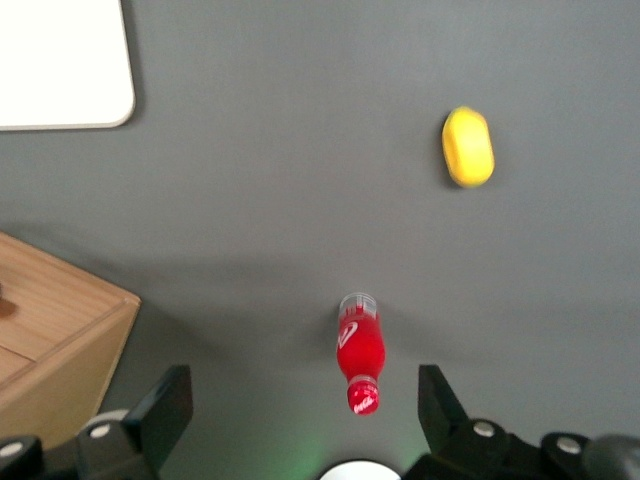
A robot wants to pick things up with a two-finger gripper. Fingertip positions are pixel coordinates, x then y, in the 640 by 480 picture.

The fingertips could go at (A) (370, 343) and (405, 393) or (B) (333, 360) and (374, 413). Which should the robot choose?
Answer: B

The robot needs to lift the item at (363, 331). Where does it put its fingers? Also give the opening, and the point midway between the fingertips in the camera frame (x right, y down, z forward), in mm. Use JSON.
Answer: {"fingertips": [[330, 368], [396, 387]], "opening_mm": 64, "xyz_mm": [36, 126, 351]}

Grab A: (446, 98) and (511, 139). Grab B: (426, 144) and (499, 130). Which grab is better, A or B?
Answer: B

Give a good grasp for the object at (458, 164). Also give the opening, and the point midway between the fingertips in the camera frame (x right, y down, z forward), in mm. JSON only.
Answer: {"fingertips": [[425, 152], [502, 134]], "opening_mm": 88, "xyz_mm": [158, -111, 436]}

